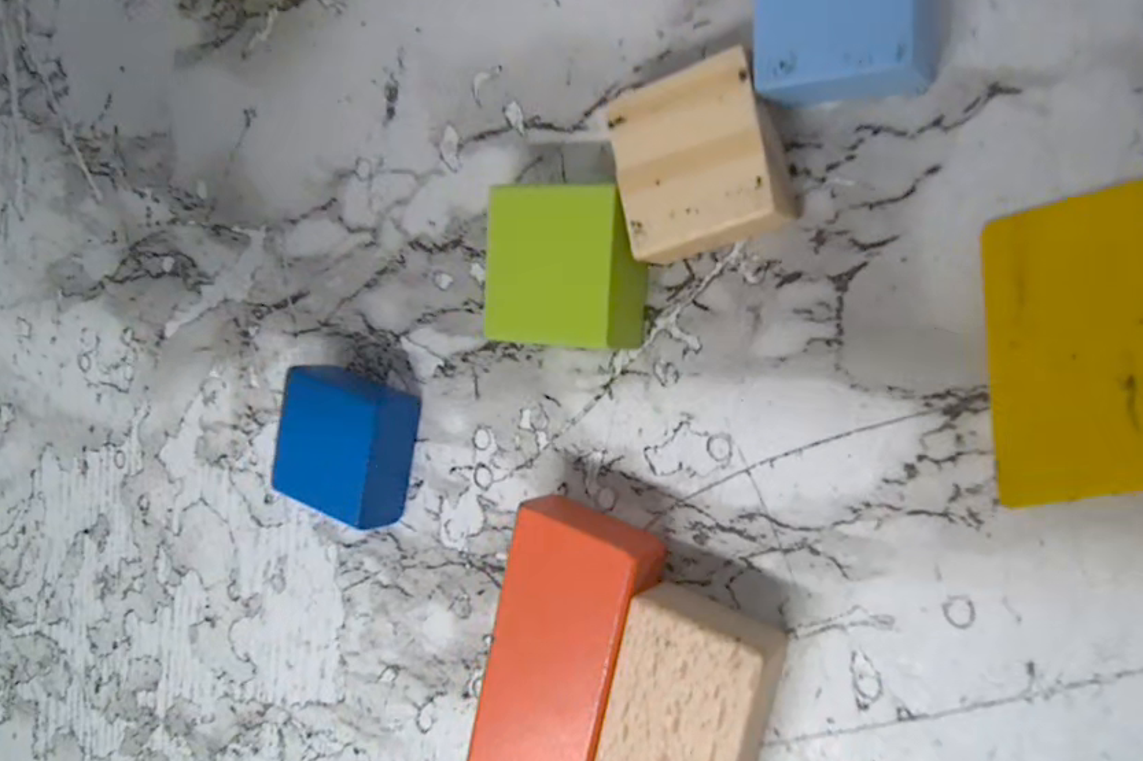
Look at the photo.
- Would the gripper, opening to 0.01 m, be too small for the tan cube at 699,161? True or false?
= True
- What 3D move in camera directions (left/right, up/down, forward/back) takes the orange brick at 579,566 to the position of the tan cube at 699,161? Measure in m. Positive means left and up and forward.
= -0.023, 0.072, -0.016
